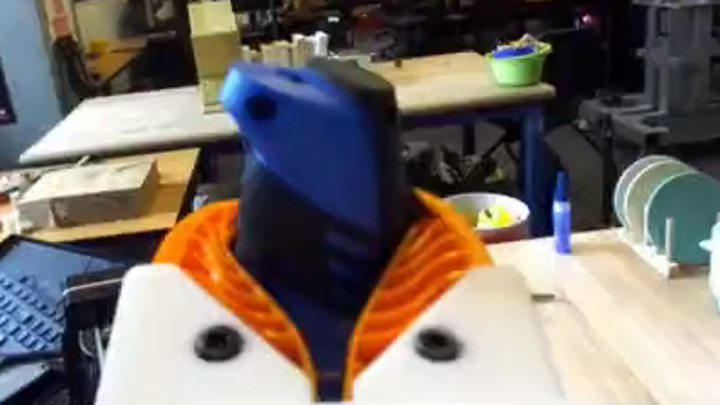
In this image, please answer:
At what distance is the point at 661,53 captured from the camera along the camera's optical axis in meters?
3.75

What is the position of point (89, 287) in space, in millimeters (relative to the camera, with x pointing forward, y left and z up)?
(293, 121, -38)

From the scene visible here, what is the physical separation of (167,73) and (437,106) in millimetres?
2685

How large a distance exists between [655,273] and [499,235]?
1.017 feet

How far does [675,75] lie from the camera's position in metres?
3.75

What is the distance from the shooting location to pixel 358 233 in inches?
6.09

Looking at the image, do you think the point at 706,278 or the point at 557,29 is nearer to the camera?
the point at 706,278

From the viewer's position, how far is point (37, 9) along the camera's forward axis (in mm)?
2876

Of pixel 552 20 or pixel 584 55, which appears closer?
pixel 584 55

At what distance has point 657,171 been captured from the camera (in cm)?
90.9

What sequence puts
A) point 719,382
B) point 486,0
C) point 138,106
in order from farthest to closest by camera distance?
point 486,0 > point 138,106 > point 719,382

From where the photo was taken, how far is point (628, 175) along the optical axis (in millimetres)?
954

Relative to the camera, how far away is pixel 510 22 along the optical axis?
4.48 meters

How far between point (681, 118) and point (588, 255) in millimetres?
3249

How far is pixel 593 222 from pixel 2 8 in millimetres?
2789

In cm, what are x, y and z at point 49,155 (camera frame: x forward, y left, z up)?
(202.1, 97.3, 14.7)

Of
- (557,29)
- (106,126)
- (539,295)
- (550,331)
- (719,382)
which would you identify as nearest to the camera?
(719,382)

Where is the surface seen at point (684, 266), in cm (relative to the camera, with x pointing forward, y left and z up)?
(90.2, -42.0, -8.1)

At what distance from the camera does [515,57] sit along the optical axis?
205.5cm

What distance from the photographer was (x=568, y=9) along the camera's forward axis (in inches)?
175.12

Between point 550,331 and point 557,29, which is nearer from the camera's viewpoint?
point 550,331

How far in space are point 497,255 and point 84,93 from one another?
111.19 inches

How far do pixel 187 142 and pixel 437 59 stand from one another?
105.5 centimetres
